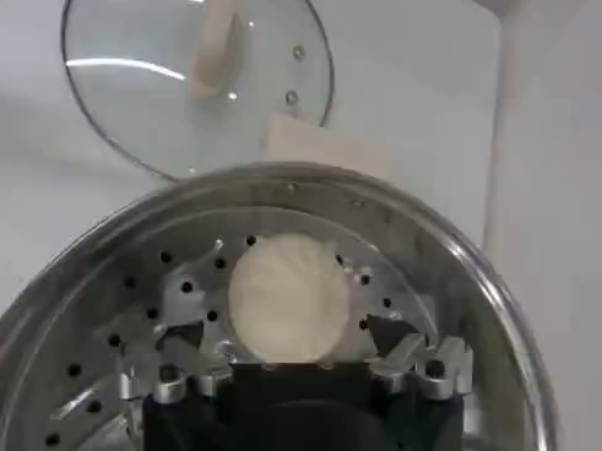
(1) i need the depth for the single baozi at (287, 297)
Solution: Around 215mm.
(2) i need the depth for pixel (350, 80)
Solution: Around 485mm.
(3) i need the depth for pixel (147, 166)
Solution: Around 384mm.
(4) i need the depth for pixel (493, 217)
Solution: Around 519mm.
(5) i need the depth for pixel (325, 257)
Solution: Around 231mm.
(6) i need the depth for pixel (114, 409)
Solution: Around 207mm.
